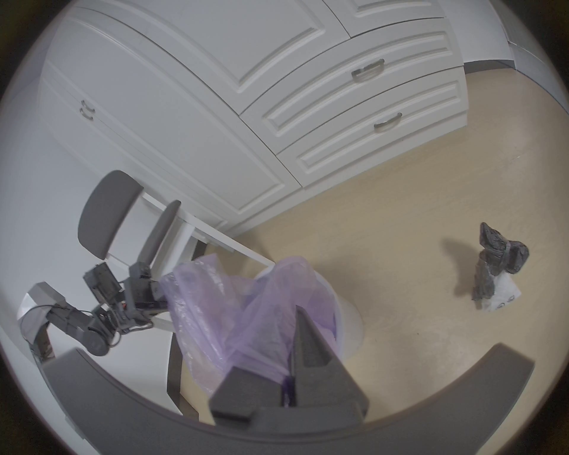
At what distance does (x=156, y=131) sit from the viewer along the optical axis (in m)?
0.40

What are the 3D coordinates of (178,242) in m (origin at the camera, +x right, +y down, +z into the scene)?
(-0.296, 0.040, 0.376)

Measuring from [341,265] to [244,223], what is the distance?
1.902 ft

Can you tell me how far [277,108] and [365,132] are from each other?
0.30 m

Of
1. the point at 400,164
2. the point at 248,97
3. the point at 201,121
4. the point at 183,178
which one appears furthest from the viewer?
the point at 183,178

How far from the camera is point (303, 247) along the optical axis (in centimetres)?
58.5

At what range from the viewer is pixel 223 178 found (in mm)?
596

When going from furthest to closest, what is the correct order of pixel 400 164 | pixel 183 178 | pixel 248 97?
pixel 183 178, pixel 400 164, pixel 248 97

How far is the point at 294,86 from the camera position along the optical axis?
33.6 cm

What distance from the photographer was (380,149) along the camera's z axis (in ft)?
1.58

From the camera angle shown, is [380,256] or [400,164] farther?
[400,164]

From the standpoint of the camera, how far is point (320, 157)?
51.8 centimetres

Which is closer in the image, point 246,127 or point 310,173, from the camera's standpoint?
point 246,127

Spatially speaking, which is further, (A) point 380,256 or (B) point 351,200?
(B) point 351,200

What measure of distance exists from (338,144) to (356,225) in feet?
0.93

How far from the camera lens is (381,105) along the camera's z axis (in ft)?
1.14

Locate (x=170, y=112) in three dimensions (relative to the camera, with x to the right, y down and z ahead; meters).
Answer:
(-0.379, -0.384, 0.358)

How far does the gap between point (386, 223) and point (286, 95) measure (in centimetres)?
48.0

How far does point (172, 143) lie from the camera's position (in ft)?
1.48

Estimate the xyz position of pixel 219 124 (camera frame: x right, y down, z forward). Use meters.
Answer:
(-0.210, -0.335, 0.420)

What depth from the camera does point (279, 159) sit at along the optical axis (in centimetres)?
53.2

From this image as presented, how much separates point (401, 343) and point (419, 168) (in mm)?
538

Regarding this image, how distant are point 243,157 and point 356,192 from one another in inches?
17.41
